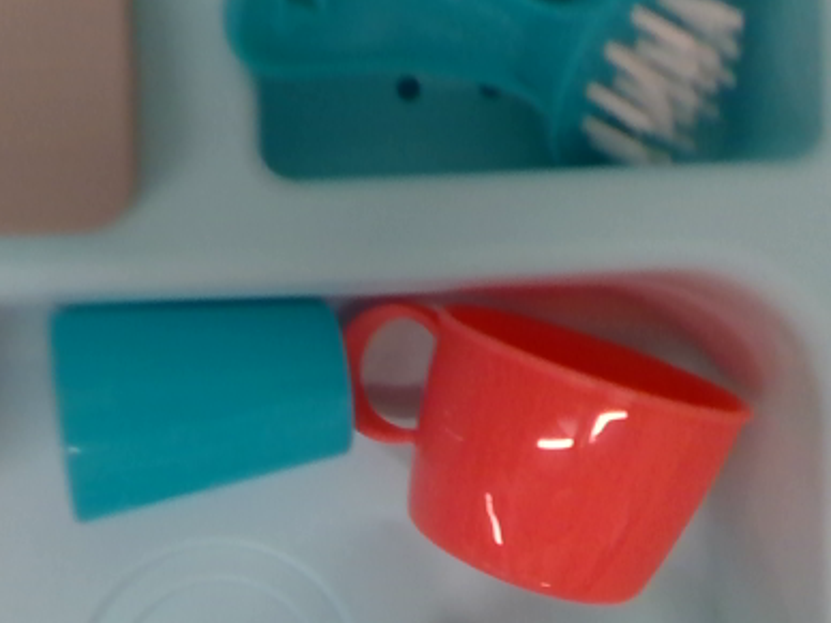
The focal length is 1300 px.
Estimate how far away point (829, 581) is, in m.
0.218
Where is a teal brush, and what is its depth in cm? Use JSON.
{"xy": [480, 33], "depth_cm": 21.6}
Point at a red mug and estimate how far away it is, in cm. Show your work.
Location: (555, 454)
Edge pixels: (475, 565), (563, 329)
Apparent size = sqrt((563 - 475)**2 + (565 - 329)**2) = 252 px
Actual size ~ 4.7 cm
Depth = focal length * actual size / apparent size = 1300 * 4.7 / 252 = 24.2 cm
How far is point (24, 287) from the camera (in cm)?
21.0
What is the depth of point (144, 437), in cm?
23.4
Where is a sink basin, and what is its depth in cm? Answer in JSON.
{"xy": [9, 557], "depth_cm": 27.0}
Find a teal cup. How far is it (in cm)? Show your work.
Location: (198, 403)
Edge pixels: (61, 415), (346, 381)
Apparent size = sqrt((346 - 61)**2 + (415 - 381)**2) = 287 px
Actual size ~ 5.2 cm
Depth = focal length * actual size / apparent size = 1300 * 5.2 / 287 = 23.6 cm
